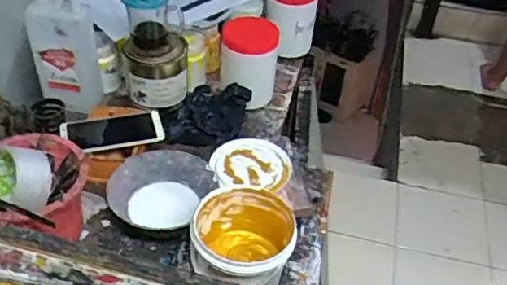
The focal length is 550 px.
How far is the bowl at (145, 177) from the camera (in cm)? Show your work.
Opposite edges: (106, 186), (215, 186)
Physical size ≈ 16.5 cm
Size in pixels = 215 - 106 = 109 px
Distance from the camera = focal length × physical size / size in pixels = 550 × 16.5 / 109 = 83.3 cm
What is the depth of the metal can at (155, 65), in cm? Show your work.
Opposite edges: (155, 21), (155, 109)
Physical size ≈ 15.2 cm
Size in pixels = 109 - 21 = 88 px
Distance from the camera = focal length × physical size / size in pixels = 550 × 15.2 / 88 = 95.0 cm
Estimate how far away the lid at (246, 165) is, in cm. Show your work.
Opposite edges: (209, 160), (292, 169)
Physical size ≈ 13.6 cm
Size in pixels = √((292 - 209)² + (169 - 160)²) = 83 px
Distance from the camera = focal length × physical size / size in pixels = 550 × 13.6 / 83 = 90.1 cm
